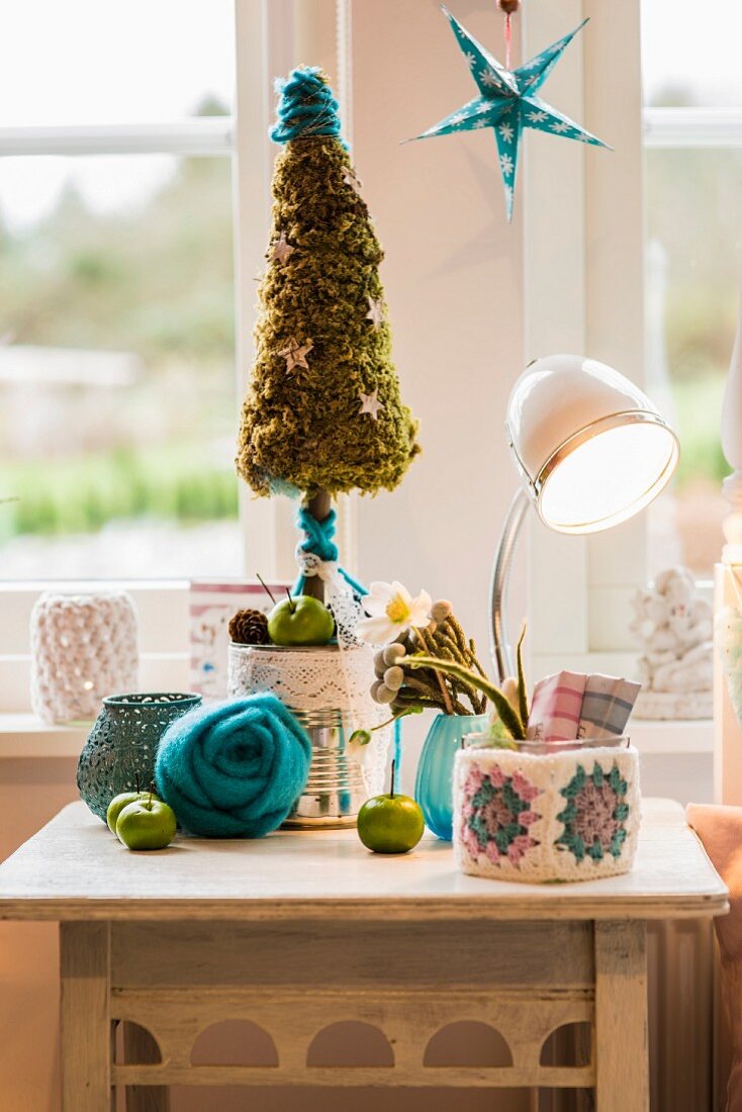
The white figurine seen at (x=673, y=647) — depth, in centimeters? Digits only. 189
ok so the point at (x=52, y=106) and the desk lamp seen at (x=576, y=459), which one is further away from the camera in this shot point at (x=52, y=106)
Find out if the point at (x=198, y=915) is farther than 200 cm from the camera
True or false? False
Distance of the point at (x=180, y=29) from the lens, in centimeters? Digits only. 201
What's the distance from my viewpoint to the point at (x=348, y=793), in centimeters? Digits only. 163
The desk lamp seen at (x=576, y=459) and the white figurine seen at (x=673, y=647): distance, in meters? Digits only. 0.37
